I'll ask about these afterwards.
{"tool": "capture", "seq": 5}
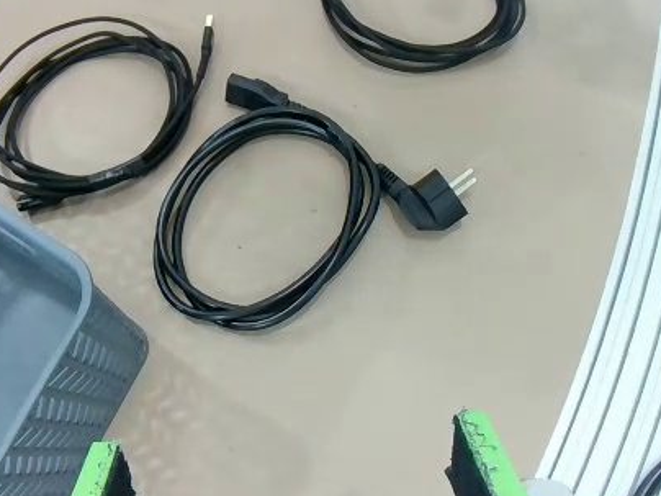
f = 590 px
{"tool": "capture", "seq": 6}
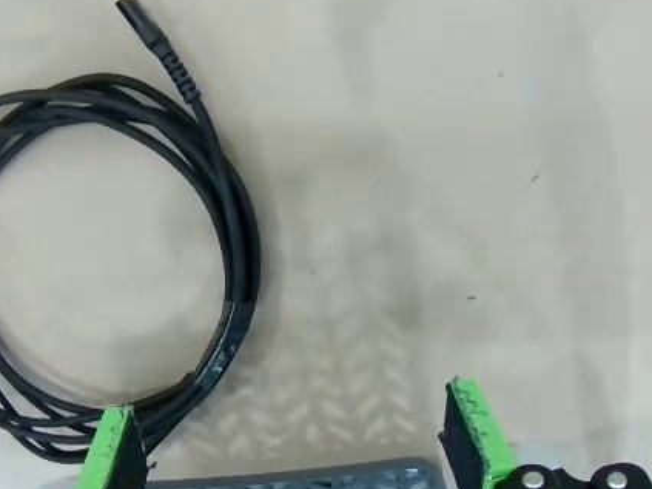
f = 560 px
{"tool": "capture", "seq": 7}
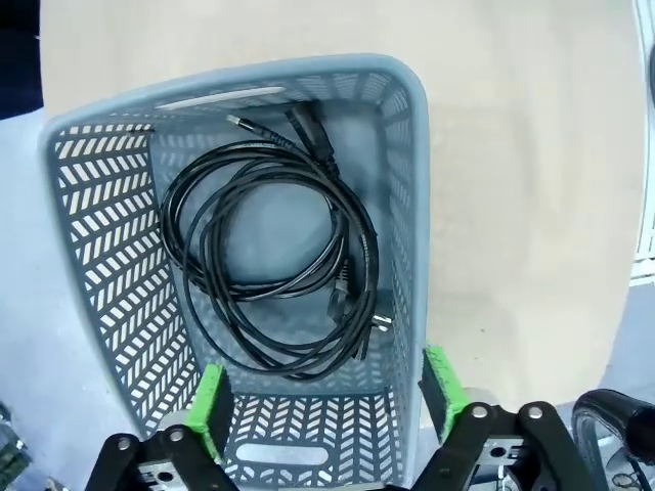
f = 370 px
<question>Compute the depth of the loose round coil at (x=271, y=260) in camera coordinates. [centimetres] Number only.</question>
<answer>31.8</answer>
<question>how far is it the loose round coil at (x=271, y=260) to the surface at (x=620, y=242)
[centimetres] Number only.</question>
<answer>34.4</answer>
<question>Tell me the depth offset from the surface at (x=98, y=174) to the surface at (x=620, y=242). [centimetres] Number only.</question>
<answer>6.3</answer>
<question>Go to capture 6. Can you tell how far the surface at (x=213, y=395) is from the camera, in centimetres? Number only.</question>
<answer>24.5</answer>
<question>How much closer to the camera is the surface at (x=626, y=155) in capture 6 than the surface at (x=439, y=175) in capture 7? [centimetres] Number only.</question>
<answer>7.3</answer>
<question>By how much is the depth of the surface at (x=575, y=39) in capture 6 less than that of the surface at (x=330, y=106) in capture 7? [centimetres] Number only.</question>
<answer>7.2</answer>
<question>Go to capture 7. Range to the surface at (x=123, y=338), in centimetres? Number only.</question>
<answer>24.8</answer>
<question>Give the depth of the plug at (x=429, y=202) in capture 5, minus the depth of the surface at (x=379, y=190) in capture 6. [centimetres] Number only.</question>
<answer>15.8</answer>
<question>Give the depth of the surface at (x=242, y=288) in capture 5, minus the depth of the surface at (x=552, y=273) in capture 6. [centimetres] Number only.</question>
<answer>15.7</answer>
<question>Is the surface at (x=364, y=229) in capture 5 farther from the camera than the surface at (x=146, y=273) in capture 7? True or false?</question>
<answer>True.</answer>
